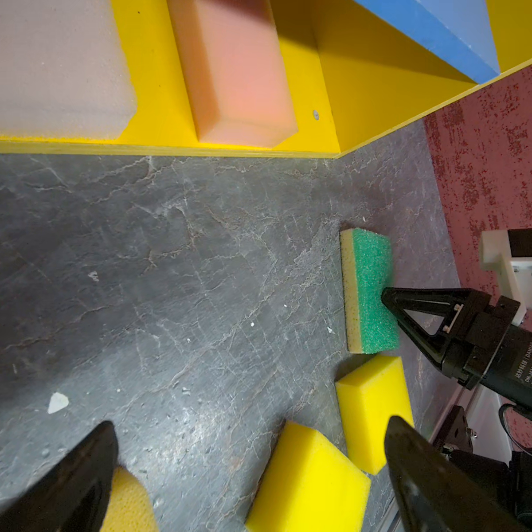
Query: Compute the distance along the gripper's forward axis from the finger tips to the off-white sponge at (26,69). I need it in cm. Leave out the unit.
Result: 8.0
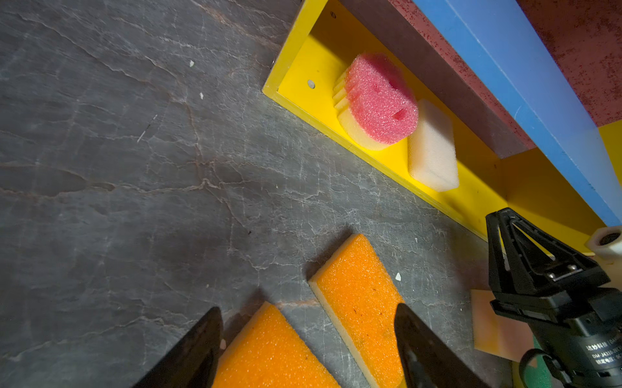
Query: Compute the distance along the gripper's forward axis from the finger tips to the orange sponge at (269,353). I need it in cm. Leave out the unit.
Result: 2.5
